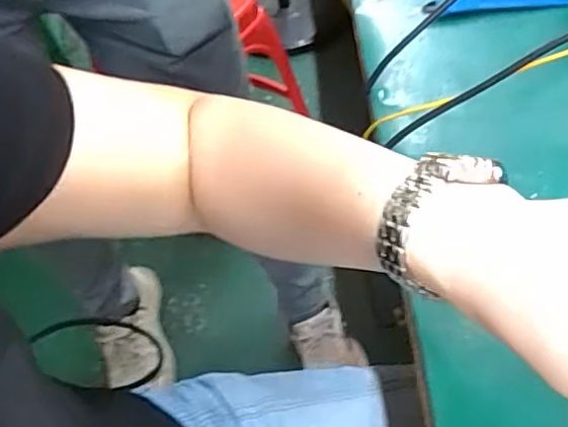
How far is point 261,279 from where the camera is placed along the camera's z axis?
4.082 feet

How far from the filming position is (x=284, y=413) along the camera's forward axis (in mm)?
482

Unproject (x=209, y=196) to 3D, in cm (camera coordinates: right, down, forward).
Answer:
(-3.9, -1.1, 33.5)

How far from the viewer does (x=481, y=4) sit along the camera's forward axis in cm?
45.7

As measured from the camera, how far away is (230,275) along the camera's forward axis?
127.0 centimetres

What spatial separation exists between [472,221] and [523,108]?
25.0 cm

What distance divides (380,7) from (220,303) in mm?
861

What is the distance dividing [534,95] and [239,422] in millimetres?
333

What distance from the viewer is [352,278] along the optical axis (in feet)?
3.916

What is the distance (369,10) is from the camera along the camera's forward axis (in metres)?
0.495

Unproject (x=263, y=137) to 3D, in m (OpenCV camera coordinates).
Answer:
(-0.009, -0.041, 0.312)

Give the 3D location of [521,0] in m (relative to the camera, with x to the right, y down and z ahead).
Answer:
(0.197, -0.176, 0.442)

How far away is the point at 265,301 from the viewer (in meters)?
1.217

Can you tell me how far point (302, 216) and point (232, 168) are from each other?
72 millimetres

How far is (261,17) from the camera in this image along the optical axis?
3.817 feet

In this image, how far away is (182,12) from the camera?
594 mm

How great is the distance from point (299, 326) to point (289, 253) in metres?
0.759
